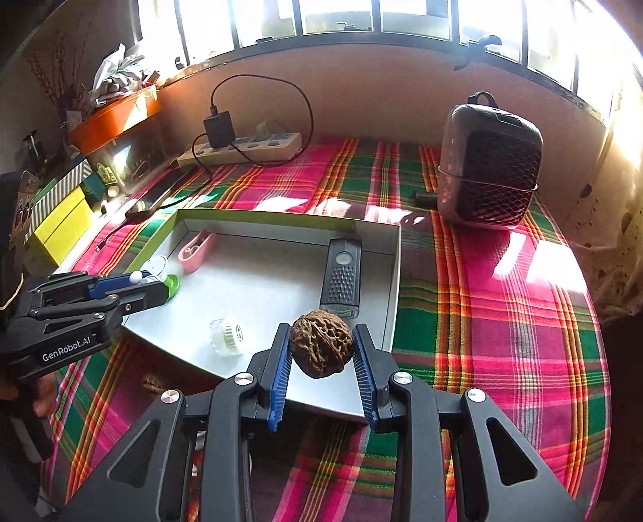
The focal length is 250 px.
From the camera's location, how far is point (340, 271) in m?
0.182

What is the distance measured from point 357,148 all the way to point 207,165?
11.06 inches

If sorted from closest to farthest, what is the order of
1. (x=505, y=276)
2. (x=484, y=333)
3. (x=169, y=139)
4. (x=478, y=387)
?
(x=478, y=387), (x=484, y=333), (x=505, y=276), (x=169, y=139)

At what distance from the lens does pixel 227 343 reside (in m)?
0.150

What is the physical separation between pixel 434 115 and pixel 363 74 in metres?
0.146

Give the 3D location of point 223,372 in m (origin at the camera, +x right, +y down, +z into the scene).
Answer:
(-0.070, 0.075, 0.159)

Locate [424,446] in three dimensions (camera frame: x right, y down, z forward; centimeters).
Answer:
(2.7, 4.5, 4.6)

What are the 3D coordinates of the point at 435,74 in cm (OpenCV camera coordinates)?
(19.8, -33.3, 28.9)

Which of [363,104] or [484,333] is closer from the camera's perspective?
[484,333]

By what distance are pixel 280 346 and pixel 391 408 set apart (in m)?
0.050

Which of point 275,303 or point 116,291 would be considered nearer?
point 116,291

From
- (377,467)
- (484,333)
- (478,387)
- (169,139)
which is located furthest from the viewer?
(169,139)

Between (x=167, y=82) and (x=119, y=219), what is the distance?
1.225 feet

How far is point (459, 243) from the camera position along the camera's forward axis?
22.5 cm

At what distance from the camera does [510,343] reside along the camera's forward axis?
0.150 m

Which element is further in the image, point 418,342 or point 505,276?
point 505,276

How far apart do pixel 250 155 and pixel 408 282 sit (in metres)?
0.336

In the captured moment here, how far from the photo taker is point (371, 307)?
0.184m

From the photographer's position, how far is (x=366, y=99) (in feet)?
1.204

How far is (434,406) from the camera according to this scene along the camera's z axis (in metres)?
0.061

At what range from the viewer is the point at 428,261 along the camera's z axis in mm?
213

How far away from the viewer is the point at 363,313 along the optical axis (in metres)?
0.182

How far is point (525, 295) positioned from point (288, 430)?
23.2 cm
